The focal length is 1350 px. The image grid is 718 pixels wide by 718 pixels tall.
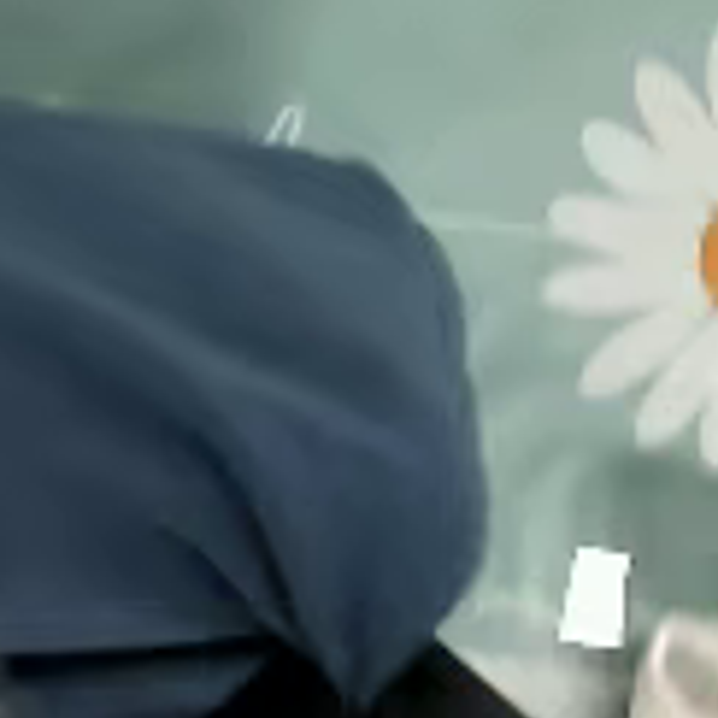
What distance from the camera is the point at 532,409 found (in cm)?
40.7

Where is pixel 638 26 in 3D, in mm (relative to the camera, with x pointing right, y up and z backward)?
(76, 90, -370)

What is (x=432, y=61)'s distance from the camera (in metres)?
0.38

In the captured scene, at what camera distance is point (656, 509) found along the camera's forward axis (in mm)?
416

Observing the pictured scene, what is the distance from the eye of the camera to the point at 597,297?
1.297 feet

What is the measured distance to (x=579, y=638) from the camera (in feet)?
1.41

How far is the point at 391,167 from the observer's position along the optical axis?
385 millimetres

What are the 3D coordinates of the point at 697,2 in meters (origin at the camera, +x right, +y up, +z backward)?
(0.091, 0.096, -0.367)

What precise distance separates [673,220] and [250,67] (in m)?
0.13

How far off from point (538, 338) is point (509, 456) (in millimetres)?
39

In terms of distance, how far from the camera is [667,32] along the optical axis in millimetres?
370

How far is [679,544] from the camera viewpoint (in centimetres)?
42.0

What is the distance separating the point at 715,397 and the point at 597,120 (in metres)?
0.09

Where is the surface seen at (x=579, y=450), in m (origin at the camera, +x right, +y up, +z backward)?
(0.067, -0.028, -0.411)

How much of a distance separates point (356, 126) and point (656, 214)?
0.292ft

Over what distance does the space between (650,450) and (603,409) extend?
2.0 centimetres

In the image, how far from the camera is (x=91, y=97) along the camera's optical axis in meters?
0.38

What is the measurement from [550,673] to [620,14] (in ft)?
0.69
